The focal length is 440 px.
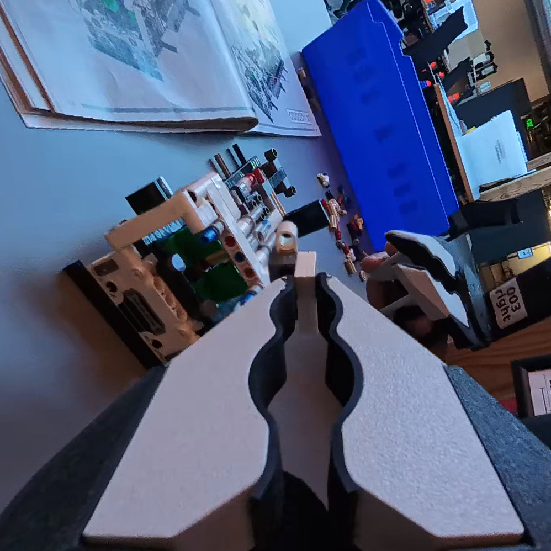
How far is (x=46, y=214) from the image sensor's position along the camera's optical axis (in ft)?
0.66

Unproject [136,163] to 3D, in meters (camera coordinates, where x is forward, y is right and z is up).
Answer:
(0.260, -0.073, 0.057)

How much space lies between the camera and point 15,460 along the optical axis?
0.15 metres

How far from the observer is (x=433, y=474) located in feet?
0.22

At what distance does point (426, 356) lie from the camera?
95mm

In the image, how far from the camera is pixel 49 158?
0.21 metres

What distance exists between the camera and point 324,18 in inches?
29.48

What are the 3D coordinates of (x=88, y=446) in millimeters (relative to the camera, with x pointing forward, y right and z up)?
(77, -32, -31)

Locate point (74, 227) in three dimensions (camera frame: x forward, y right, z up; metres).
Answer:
(0.210, -0.087, 0.019)

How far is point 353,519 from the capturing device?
6.7cm

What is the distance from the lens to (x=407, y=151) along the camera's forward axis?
0.55 m

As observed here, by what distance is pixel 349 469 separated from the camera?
68 mm
